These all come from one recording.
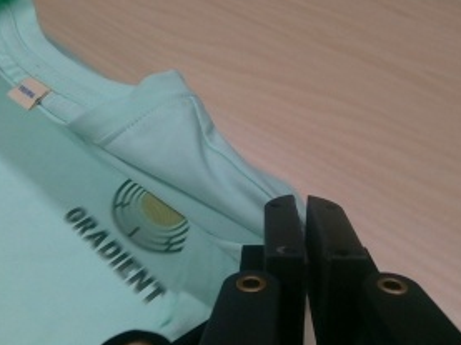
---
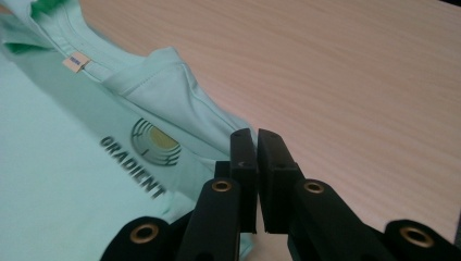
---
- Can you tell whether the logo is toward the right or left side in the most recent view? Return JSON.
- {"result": "left"}
